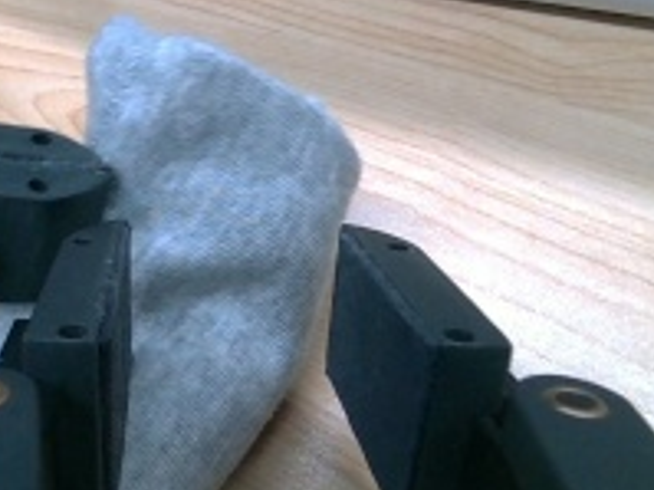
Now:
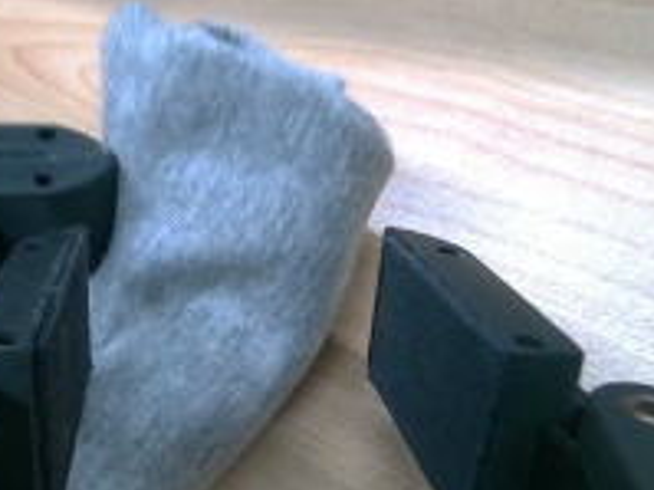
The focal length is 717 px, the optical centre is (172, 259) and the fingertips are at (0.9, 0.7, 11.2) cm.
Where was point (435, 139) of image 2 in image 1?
[386, 208]
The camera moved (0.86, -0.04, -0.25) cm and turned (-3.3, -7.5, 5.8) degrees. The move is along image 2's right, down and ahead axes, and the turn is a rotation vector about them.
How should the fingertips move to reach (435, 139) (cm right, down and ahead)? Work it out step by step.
In image 1: (386, 208)
Lens distortion: small
With the camera's turn undone = (386, 208) rotated by (3.3, 7.5, -5.8) degrees = (486, 135)
Disparity in x = 486 − 435 = 51 px
Pixels from centre = 486 − 172 = 314 px
Depth = (focal length × move right − pixels from centre × move ahead) / disparity = (717 × 0.86 − 314 × (-0.25)) / 51 = (616.62 − (-78.5)) / 51 = 695.12 / 51 = 13.6 cm
Right of the camera = (x − centre x) × depth / focal length = (435 − 172) × 13.6 / 717 = 5.0 cm
Down from the camera = (y − centre y) × depth / focal length = (139 − 259) × 13.6 / 717 = -2.3 cm
From the fingertips = (right, down, depth) − fingertips = (5.0, -2.3, 13.6) − (0.9, 0.7, 11.2) = (4.1, -3.0, 2.4) cm
Is that point where the fingertips would close? no
